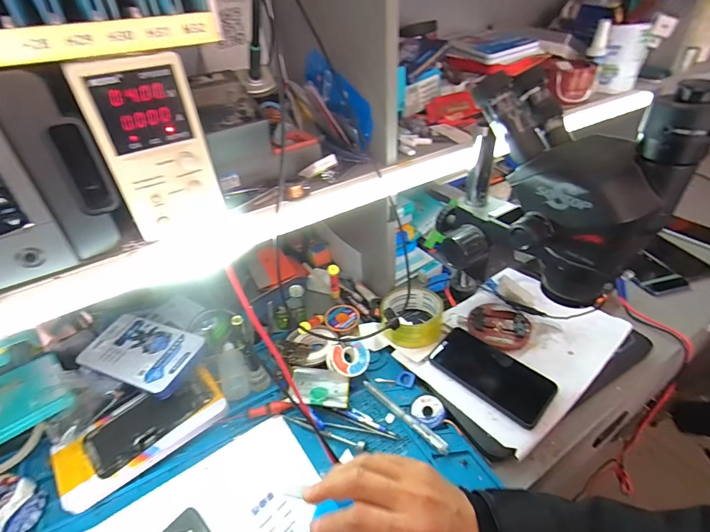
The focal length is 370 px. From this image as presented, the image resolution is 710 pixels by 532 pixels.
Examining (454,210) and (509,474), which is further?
(454,210)

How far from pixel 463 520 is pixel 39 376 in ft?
1.853

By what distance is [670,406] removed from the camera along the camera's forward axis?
4.480ft

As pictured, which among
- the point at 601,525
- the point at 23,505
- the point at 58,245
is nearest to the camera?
the point at 601,525

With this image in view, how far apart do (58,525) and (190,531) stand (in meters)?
0.153

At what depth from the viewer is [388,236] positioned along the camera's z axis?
20.92 inches

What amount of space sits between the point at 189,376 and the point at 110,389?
0.097 metres

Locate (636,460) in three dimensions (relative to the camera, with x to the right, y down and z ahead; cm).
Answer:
(94.9, 65.7, 125.1)

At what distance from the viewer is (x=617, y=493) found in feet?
2.578

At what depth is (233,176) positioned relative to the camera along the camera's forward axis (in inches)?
16.42

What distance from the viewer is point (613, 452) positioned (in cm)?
75.3

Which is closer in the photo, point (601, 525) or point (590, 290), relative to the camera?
point (601, 525)

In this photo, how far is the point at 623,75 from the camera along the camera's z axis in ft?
2.081

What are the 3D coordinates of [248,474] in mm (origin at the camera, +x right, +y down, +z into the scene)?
(-123, 242, 429)

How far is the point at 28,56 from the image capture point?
258mm

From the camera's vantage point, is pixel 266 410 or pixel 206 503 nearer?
pixel 206 503

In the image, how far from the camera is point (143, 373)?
0.479 m

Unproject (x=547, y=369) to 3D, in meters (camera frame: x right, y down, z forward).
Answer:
(0.256, 0.139, 0.495)

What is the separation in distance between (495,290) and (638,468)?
45.51 inches

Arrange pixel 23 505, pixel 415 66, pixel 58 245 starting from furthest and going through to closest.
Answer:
pixel 415 66
pixel 23 505
pixel 58 245

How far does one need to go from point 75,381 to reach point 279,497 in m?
0.321

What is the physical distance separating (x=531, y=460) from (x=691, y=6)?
78.6 cm

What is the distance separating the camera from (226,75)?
438 mm
